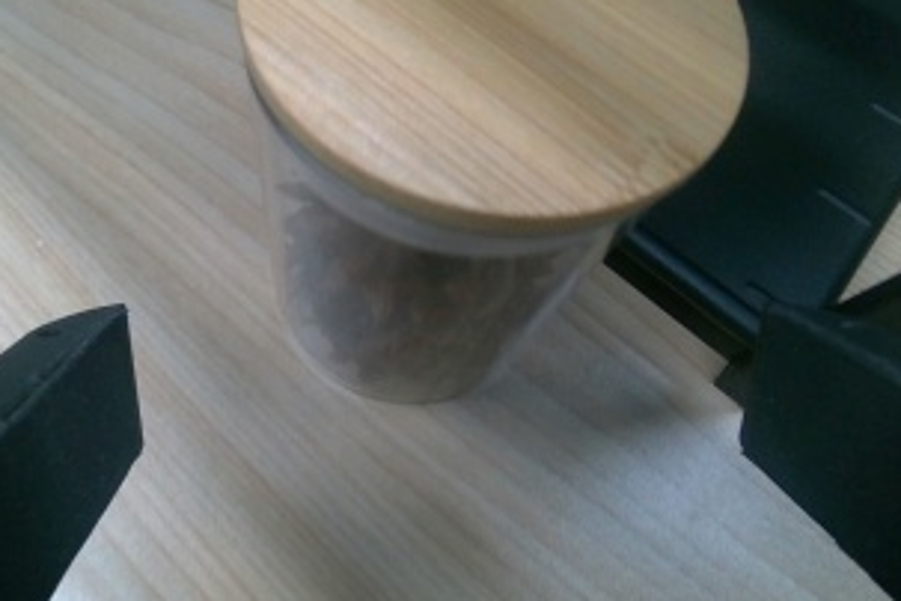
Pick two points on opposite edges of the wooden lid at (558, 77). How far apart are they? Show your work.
Physical span ~ 6.2 cm
Opposite edges: (254, 77), (744, 77)
Span in the image = 744 - 254 = 490 px
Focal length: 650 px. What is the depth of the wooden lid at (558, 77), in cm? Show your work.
Depth = focal length * physical span / span in the image = 650 * 6.2 / 490 = 8.2 cm
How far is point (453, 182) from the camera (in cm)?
7.2
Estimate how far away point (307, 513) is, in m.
0.14
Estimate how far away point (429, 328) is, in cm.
10.5
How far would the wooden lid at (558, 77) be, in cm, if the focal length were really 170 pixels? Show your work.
Depth = focal length * physical span / span in the image = 170 * 6.2 / 490 = 2.2 cm
